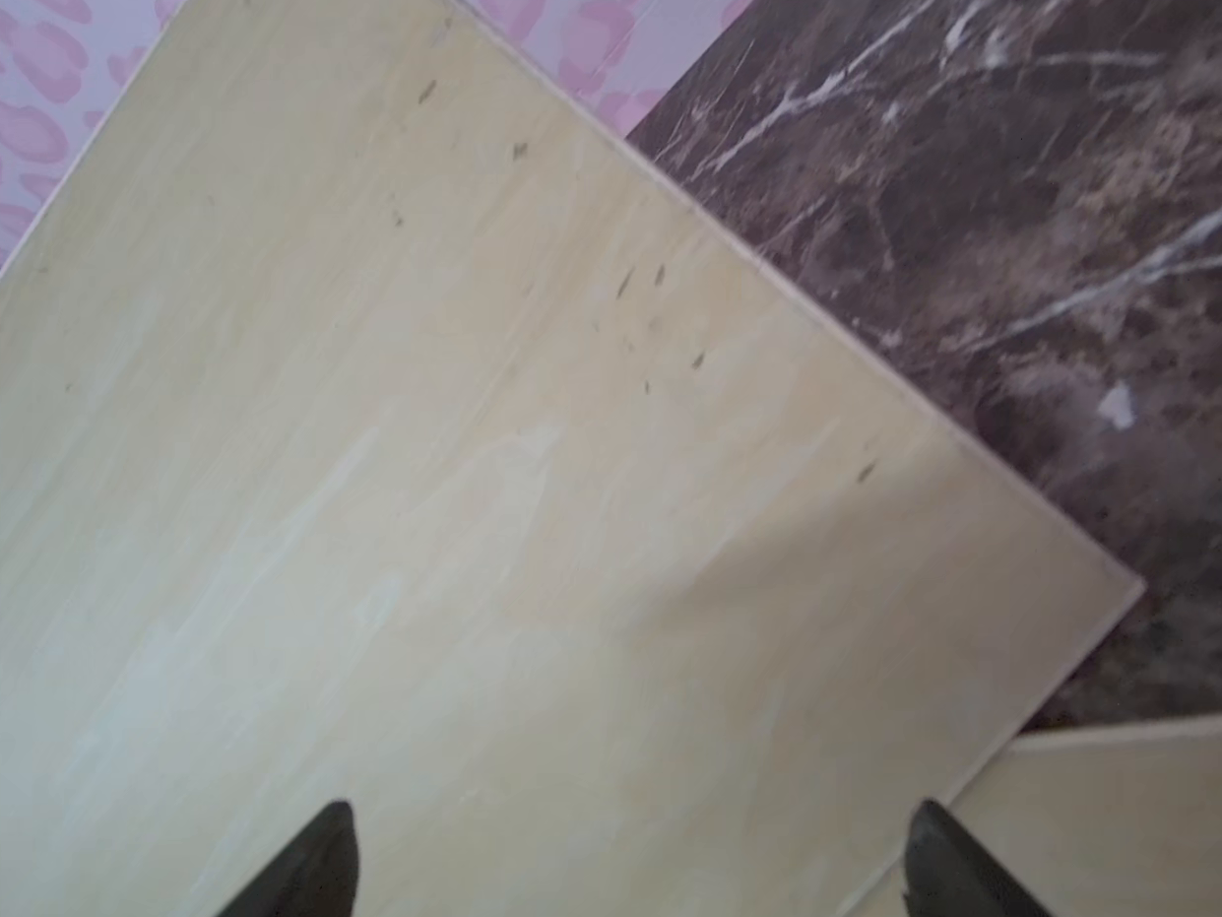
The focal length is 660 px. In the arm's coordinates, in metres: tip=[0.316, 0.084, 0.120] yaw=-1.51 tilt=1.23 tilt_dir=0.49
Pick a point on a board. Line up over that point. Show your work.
Board: at (401, 463)
Where the gripper would land: (1018, 803)
Gap right in the image: about -0.090 m
Gap up in the image: about 0.075 m
Image right, in the arm's axes = (cos(yaw), sin(yaw)) = (cos(-1.51), sin(-1.51)) = (0.061, -0.998)
Image up, in the arm's axes = (-sin(yaw), cos(yaw)) = (0.998, 0.061)
Move = gap right * image right + gap up * image up = -0.090 * (0.061, -0.998) + 0.075 * (0.998, 0.061) = (0.069, 0.094) m
New position = tip + move = (0.316, 0.084) + (0.069, 0.094) = (0.385, 0.178) m
Distance to move = sqrt(0.069^2 + 0.094^2) = 0.117 m
Lined up already (within 0.02 m)? 0.117 >= 0.02, so no
